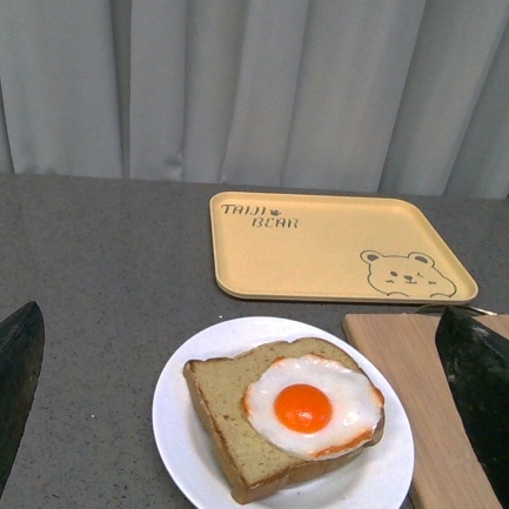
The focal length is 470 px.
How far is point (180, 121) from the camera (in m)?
0.695
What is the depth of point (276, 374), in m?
0.352
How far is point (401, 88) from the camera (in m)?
0.665
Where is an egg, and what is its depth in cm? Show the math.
Position in the image: (315, 408)
Edges: (258, 380), (372, 436)
Span in the image = sqrt((372 - 258)^2 + (436 - 380)^2) = 127 px
Actual span: about 8.8 cm
Distance = focal length * actual span / span in the image = 470 * 8.8 / 127 = 32.6 cm
